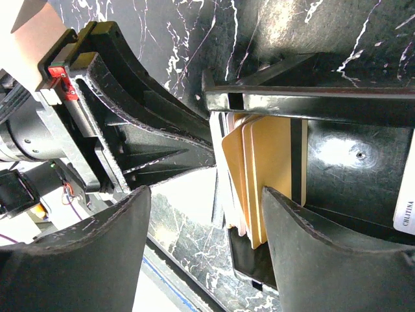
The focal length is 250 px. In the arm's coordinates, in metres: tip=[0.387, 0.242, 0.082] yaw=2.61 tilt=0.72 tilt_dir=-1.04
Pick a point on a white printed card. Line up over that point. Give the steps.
White printed card: at (405, 202)
Where the gripper would land: (219, 181)
Gap right in the image ≈ 0.095 m
Gap up in the image ≈ -0.007 m
Image right, in the arm's axes = (cos(yaw), sin(yaw)) = (cos(2.61), sin(2.61)) = (-0.862, 0.507)
Image up, in the arm's axes = (-sin(yaw), cos(yaw)) = (-0.507, -0.862)
Move = gap right * image right + gap up * image up = 0.095 * (-0.862, 0.507) + (-0.007) * (-0.507, -0.862) = (-0.078, 0.054) m
New position = tip + move = (0.387, 0.242) + (-0.078, 0.054) = (0.309, 0.296) m
Distance to move = sqrt((-0.078)^2 + 0.054^2) = 0.095 m
Lined up to begin with (within 0.02 m)? 0.095 >= 0.02, so no
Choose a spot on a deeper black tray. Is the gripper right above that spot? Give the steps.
Deeper black tray: at (311, 104)
Where the gripper would land: (219, 181)
Gap right in the image ≈ 0.052 m
Gap up in the image ≈ 0.067 m
Image right, in the arm's axes = (cos(yaw), sin(yaw)) = (cos(2.61), sin(2.61)) = (-0.862, 0.507)
Image up, in the arm's axes = (-sin(yaw), cos(yaw)) = (-0.507, -0.862)
Move = gap right * image right + gap up * image up = 0.052 * (-0.862, 0.507) + 0.067 * (-0.507, -0.862) = (-0.079, -0.031) m
New position = tip + move = (0.387, 0.242) + (-0.079, -0.031) = (0.308, 0.211) m
Distance to move = sqrt((-0.079)^2 + (-0.031)^2) = 0.085 m
Lined up (within 0.02 m)? 0.085 >= 0.02, so no
